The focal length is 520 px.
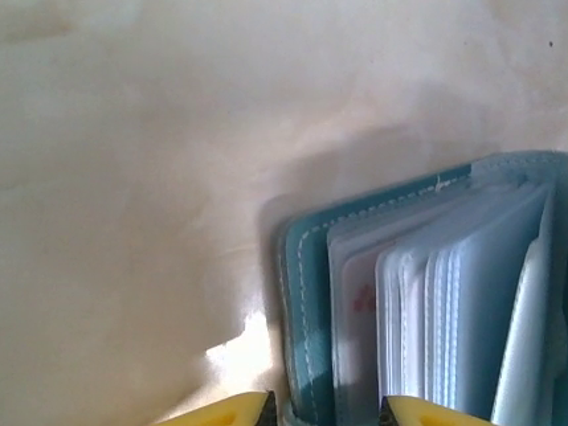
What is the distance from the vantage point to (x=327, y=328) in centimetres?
10.3

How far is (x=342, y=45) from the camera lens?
102 millimetres

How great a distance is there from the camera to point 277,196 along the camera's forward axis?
0.101 m

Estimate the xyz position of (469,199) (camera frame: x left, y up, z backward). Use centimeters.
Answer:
(-4.2, 0.3, -11.6)

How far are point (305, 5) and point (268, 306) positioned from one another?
0.058 m

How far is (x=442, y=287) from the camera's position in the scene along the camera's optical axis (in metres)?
0.094

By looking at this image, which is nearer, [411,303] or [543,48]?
[411,303]

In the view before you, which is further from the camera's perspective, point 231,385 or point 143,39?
point 231,385

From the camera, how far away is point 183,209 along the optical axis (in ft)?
0.300

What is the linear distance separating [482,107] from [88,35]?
9.4 centimetres

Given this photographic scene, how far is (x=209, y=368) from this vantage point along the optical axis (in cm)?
10.1

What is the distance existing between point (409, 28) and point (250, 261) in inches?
2.36

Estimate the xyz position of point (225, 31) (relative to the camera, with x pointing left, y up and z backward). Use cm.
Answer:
(1.0, 3.0, -8.9)

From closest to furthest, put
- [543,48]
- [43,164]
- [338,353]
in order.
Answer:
[43,164] → [338,353] → [543,48]

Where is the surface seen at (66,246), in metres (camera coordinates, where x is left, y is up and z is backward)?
(0.033, -0.005, -0.082)

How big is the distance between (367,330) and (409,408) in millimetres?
20

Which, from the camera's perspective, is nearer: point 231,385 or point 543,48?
point 231,385

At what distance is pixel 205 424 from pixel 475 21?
0.106 meters

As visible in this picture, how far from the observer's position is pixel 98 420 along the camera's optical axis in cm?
9.1

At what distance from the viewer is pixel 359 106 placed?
0.108 metres

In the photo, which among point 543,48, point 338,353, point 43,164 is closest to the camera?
point 43,164

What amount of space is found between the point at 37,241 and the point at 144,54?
3.3cm

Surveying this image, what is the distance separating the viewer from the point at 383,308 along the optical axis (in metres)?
0.092
